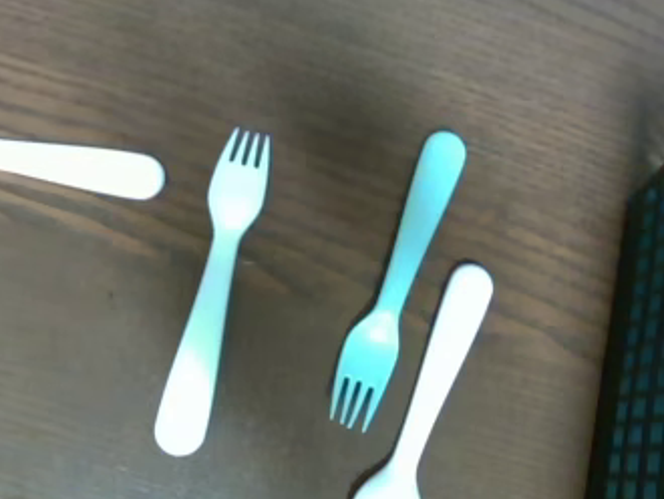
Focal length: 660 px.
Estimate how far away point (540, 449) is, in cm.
31.5
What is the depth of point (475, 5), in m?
0.359
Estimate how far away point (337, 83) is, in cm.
33.8
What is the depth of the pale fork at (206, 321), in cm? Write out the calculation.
True span ~ 16.1 cm
Endpoints: (176, 456), (250, 132)
Apparent span = sqrt((250 - 176)**2 + (456 - 132)**2) = 332 px
Depth = focal length * true span / apparent span = 660 * 16.1 / 332 = 32.0 cm
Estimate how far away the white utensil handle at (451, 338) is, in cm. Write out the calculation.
True span ~ 10.6 cm
Endpoints: (402, 469), (479, 266)
Apparent span = sqrt((479 - 402)**2 + (469 - 266)**2) = 217 px
Depth = focal length * true span / apparent span = 660 * 10.6 / 217 = 32.2 cm
